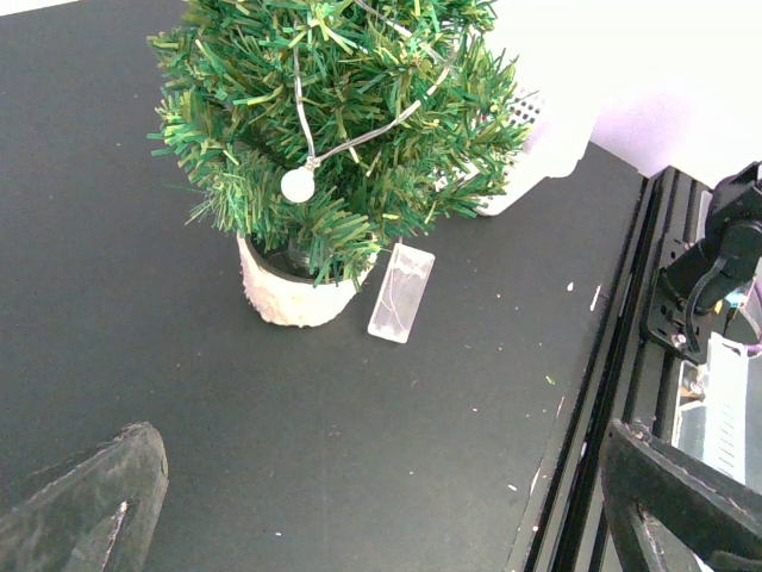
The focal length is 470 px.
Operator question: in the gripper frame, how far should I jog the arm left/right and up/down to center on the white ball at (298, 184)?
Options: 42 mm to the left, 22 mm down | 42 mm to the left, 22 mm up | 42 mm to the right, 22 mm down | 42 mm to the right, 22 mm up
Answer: 42 mm to the left, 22 mm up
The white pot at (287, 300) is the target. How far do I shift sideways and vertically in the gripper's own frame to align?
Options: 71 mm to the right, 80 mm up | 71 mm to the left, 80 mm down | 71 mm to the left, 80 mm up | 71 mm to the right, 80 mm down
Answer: 71 mm to the left, 80 mm down
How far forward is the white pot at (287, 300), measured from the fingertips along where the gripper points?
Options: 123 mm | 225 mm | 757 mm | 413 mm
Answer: 225 mm
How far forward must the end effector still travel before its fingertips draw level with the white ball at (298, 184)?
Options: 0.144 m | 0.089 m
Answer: 0.144 m
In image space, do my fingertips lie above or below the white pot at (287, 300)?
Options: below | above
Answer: below
